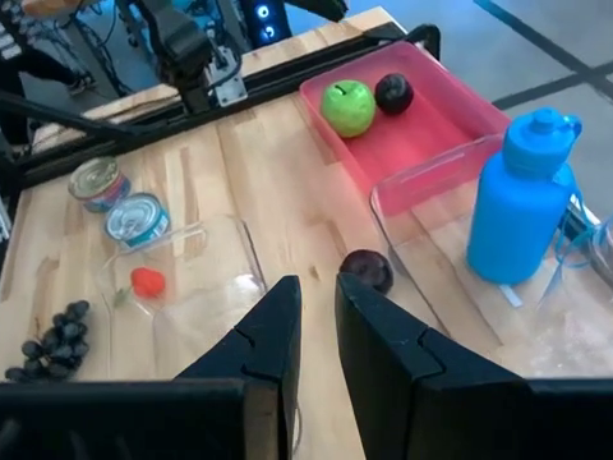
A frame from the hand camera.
<question>distance from camera to pixel [196, 245]? Tell me briefly.</question>
<answer>Pixel [196, 245] sits about 56.4 cm away.</answer>
<question>How far is it from pixel [465, 134] over to pixel [5, 79]? Tell me briefly.</question>
<answer>About 189.2 cm, straight-line.</answer>
<question>How far from pixel [282, 194] is pixel [342, 377]? Tell me briefly.</question>
<answer>I'd say 27.1 cm.</answer>
<question>Between pixel [196, 245] and pixel [38, 359], what's the distance? Tell me briefly.</question>
<answer>My estimate is 22.5 cm.</answer>
<question>I need to know which is nearer the camera, pixel [5, 79] or pixel [282, 194]. Tell me briefly.</question>
<answer>Pretty sure it's pixel [282, 194].</answer>
<question>Seen from the camera, which is farther off, pixel [342, 377] or pixel [465, 134]? Tell me briefly.</question>
<answer>My answer is pixel [465, 134].</answer>
<question>Can you tell how far pixel [44, 136] is from the camera? Tell me briefly.</question>
<answer>Around 80.0 cm.</answer>
